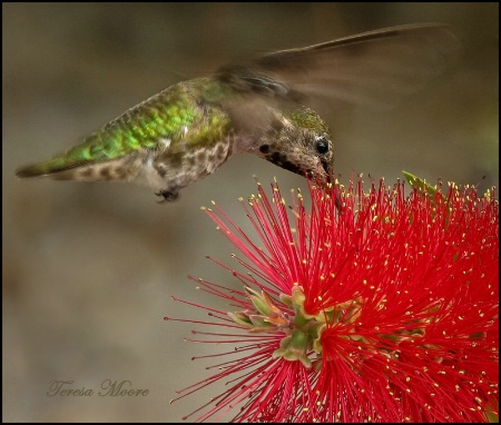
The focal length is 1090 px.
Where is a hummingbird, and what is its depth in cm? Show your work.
Location: (254, 110)
Opposite edges: (17, 174), (458, 43)
Apparent size = √((458 - 17)² + (174 - 43)²) = 460 px
Real size ≈ 9.6 cm
Distance from the camera = focal length · real size / apparent size = 1090 · 9.6 / 460 = 22.7 cm
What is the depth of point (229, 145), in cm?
23.0
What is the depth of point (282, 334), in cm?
21.5
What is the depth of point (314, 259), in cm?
21.5
